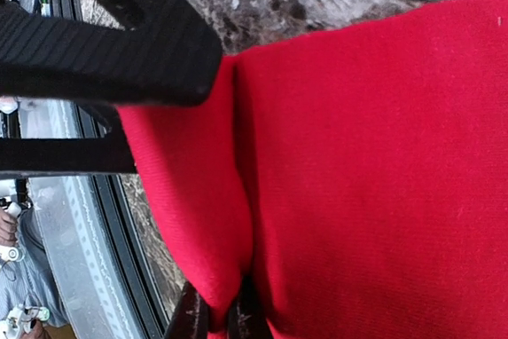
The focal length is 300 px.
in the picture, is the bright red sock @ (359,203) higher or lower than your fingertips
Higher.

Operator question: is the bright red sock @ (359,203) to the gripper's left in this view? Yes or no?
No.

